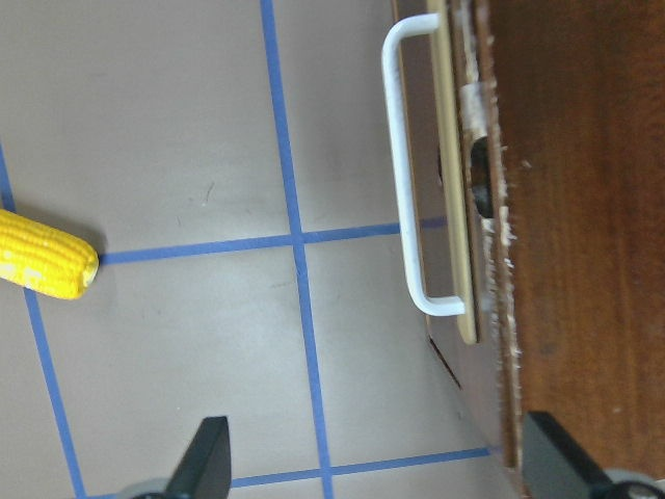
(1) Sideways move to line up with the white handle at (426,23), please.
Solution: 3.4 cm right
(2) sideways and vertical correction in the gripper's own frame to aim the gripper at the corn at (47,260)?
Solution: 24.2 cm left; 2.5 cm up
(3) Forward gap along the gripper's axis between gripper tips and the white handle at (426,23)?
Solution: 10.8 cm
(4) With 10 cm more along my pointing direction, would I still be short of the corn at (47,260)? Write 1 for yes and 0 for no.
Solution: 1
